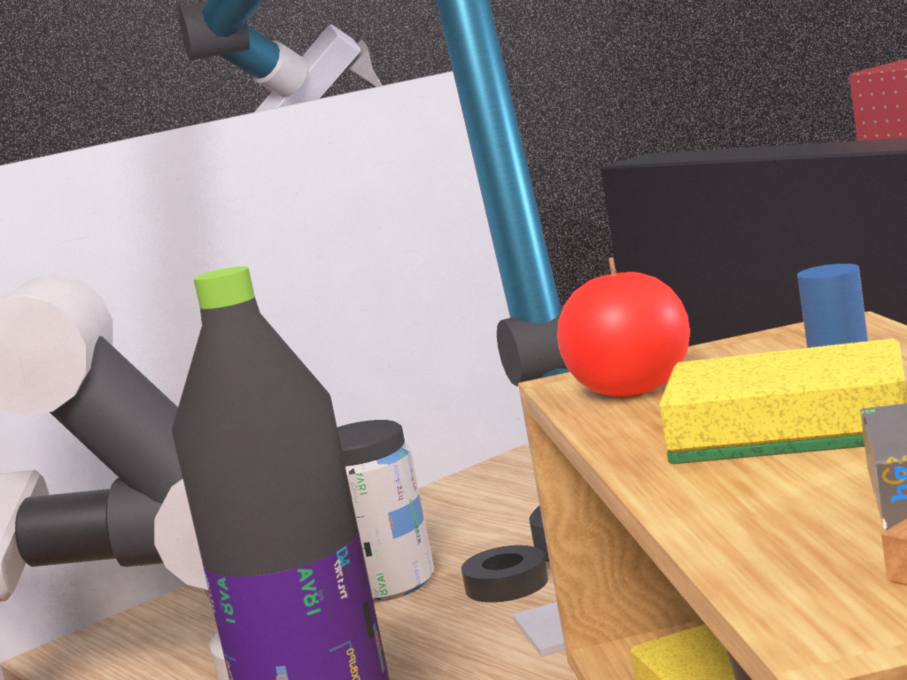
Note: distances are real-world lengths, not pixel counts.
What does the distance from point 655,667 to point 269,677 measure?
215 millimetres

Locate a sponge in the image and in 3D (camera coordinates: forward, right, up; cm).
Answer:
(778, 401), at (67.8, 15.3, -2.9)

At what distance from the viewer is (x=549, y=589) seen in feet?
3.516

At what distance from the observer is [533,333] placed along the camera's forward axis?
1079 mm

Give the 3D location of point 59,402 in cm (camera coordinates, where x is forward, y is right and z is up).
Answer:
(92.8, -25.4, -4.0)

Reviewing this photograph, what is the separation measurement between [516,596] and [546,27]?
257.9cm

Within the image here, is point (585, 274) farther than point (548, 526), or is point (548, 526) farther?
point (585, 274)

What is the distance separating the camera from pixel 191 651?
1.080 metres

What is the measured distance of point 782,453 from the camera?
68.4 centimetres

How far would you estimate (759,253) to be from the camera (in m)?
2.207

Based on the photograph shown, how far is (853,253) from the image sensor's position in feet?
6.786

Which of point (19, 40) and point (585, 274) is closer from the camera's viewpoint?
point (19, 40)

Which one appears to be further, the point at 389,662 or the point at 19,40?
the point at 19,40

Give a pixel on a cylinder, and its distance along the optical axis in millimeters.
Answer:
(833, 305), 776 millimeters

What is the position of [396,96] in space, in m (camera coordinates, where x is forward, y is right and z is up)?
(1.325, -0.053, 0.225)

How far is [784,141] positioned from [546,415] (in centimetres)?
290.1

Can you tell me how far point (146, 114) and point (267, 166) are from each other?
2.266 metres

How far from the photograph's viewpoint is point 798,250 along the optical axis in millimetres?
2145

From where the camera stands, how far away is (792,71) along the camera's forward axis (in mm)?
3538
